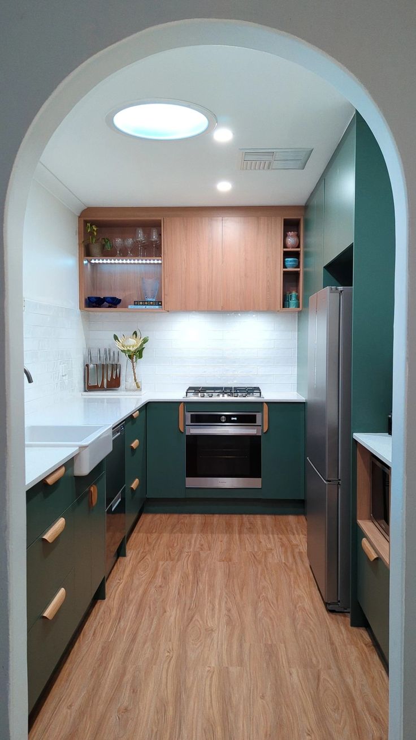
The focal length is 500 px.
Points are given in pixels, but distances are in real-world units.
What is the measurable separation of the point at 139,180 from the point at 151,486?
7.69 ft

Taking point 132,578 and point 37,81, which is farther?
point 132,578

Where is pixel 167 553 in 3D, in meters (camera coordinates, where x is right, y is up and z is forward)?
(-0.27, -1.20, 3.27)

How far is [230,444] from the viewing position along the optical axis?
401 cm

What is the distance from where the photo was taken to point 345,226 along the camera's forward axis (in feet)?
8.60

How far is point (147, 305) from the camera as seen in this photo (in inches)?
171

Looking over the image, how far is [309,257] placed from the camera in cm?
390

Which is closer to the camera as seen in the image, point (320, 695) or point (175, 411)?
point (320, 695)

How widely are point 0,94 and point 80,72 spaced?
0.59 feet

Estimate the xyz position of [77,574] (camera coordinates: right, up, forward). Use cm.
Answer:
(-56, -87, 212)

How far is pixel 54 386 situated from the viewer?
3.69 metres

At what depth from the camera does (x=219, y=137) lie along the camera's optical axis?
2762 mm

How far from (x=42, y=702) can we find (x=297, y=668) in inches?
39.9

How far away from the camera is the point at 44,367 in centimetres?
350

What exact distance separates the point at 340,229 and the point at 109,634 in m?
2.37

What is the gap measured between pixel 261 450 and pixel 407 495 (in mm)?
2884

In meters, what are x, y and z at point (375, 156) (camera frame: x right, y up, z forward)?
(0.79, 1.01, 2.36)

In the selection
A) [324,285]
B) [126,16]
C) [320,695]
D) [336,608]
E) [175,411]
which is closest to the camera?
[126,16]

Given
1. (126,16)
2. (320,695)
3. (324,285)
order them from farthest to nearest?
(324,285) > (320,695) > (126,16)

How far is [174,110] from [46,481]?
1.97 metres

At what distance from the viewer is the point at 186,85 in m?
2.21

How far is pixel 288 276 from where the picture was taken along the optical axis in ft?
14.7
